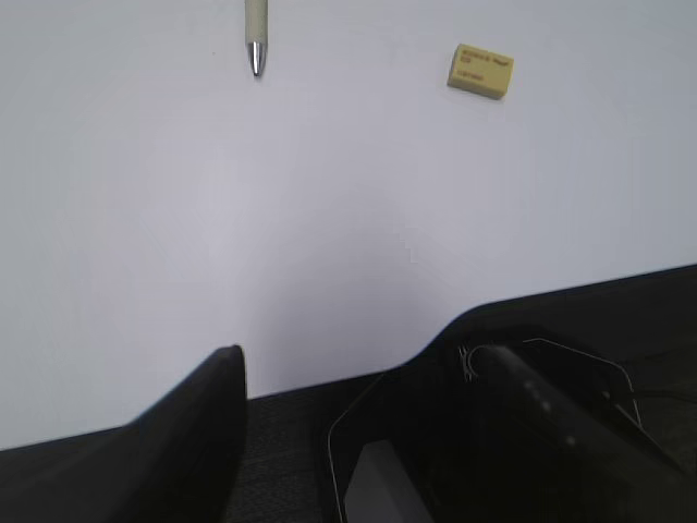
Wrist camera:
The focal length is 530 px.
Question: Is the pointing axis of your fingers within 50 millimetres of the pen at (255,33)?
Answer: no

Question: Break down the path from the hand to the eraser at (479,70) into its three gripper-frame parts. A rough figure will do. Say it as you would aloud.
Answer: right: sixty-nine millimetres, up: fifty-four millimetres, forward: two hundred eleven millimetres

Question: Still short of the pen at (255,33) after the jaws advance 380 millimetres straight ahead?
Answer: no

